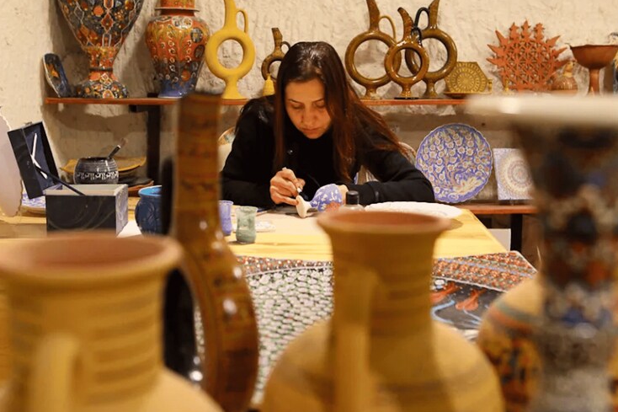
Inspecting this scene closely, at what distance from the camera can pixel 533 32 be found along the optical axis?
11.5 ft

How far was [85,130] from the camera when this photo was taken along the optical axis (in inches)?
142

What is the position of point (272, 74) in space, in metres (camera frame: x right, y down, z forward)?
(-0.19, -0.68, 3.58)

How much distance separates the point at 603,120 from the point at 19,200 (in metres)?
1.66

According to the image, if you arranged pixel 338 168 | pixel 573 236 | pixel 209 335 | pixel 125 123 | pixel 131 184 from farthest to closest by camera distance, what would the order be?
pixel 125 123, pixel 131 184, pixel 338 168, pixel 209 335, pixel 573 236

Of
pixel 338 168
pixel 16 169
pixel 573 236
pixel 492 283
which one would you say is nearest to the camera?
pixel 573 236

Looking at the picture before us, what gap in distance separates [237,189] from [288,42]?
144cm

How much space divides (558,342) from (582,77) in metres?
3.38

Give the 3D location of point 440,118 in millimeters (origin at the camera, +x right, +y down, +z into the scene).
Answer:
(692, -460, 3649)

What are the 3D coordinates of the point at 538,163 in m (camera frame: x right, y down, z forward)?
(0.16, -0.03, 0.48)

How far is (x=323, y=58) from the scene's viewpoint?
2.27 metres

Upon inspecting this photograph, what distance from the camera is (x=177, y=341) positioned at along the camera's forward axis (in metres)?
0.68

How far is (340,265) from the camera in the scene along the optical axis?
535 millimetres

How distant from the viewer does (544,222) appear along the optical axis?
1.65ft

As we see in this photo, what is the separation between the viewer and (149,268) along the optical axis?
41 centimetres

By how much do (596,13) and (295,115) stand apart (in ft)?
6.64

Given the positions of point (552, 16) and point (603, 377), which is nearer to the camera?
point (603, 377)

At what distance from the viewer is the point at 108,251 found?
488 millimetres

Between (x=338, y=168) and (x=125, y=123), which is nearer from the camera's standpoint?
(x=338, y=168)

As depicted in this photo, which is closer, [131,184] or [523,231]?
[131,184]

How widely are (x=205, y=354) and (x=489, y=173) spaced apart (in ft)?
10.1

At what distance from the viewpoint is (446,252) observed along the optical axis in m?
1.55

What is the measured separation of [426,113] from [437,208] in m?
1.75
